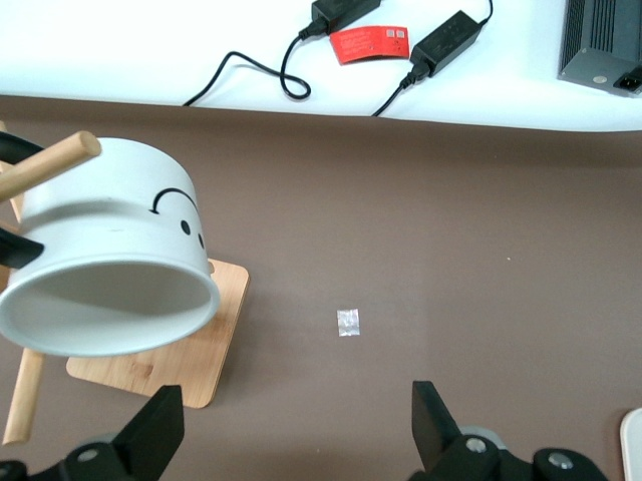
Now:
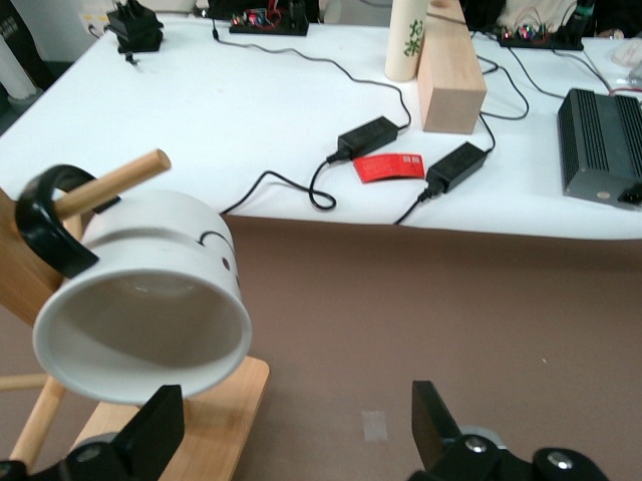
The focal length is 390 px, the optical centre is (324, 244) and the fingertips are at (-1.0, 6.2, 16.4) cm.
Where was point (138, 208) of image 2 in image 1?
[80, 173]
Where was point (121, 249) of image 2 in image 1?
[67, 233]
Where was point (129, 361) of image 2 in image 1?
[105, 313]
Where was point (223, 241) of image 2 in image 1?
[180, 195]
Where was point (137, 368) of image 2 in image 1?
[114, 319]
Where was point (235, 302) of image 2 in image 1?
[199, 275]
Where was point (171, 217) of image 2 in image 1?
[118, 183]
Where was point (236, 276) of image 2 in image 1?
[199, 235]
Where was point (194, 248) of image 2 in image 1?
[147, 220]
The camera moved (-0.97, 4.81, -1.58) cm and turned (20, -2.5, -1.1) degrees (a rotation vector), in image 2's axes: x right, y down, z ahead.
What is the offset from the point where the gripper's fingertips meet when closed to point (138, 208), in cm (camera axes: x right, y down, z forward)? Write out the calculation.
Match in image 1: (80, 173)
Lens distortion: small
Without the rotation = (80, 173) rotated by (-20, 2.5, 1.1) degrees = (104, 306)
Disparity in y = 306 - 208 = 98 px
Pixels from centre = 306 - 244 = 62 px
Depth = (focal length * move down - pixels from centre * move ahead) / disparity = (390 * 4.81 - 62 * (-1.58)) / 98 = (1875.9 - (-97.96)) / 98 = 1973.86 / 98 = 20.1 cm
Right of the camera = (x - centre x) * depth / focal length = (138 - 324) * 20.1 / 390 = -9.6 cm
Down from the camera = (y - centre y) * depth / focal length = (208 - 244) * 20.1 / 390 = -1.9 cm
From the fingertips = (right, down, depth) - fingertips = (-9.6, -1.9, 20.1) - (-1.0, 6.2, 16.4) = (-8.6, -8.1, 3.7) cm
Would the fingertips close on that exact spot? no
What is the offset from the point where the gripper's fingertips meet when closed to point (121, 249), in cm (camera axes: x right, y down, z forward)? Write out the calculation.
Match in image 1: (67, 233)
Lens distortion: small
Without the rotation = (67, 233) rotated by (-20, 2.5, 1.1) degrees = (78, 367)
Disparity in y = 367 - 249 = 118 px
Pixels from centre = 367 - 244 = 123 px
Depth = (focal length * move down - pixels from centre * move ahead) / disparity = (390 * 4.81 - 123 * (-1.58)) / 118 = (1875.9 - (-194.34)) / 118 = 2070.24 / 118 = 17.5 cm
Right of the camera = (x - centre x) * depth / focal length = (121 - 324) * 17.5 / 390 = -9.1 cm
Down from the camera = (y - centre y) * depth / focal length = (249 - 244) * 17.5 / 390 = 0.2 cm
From the fingertips = (right, down, depth) - fingertips = (-9.1, 0.2, 17.5) - (-1.0, 6.2, 16.4) = (-8.1, -6.0, 1.1) cm
Would the fingertips close on that exact spot? no
